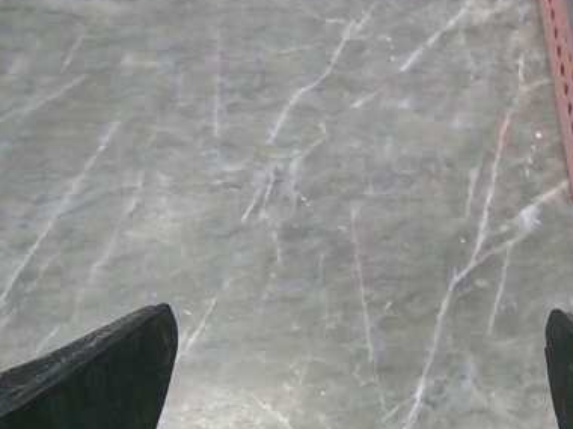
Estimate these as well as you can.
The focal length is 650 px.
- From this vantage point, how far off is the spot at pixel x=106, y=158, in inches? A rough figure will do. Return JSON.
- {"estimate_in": 16}
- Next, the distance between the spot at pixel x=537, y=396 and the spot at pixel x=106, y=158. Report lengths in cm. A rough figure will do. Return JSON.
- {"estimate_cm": 30}
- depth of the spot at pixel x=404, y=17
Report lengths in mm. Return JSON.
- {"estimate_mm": 457}
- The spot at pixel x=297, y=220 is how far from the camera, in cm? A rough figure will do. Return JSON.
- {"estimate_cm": 40}
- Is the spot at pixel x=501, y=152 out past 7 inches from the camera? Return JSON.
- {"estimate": true}
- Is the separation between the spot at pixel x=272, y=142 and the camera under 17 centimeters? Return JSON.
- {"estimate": false}
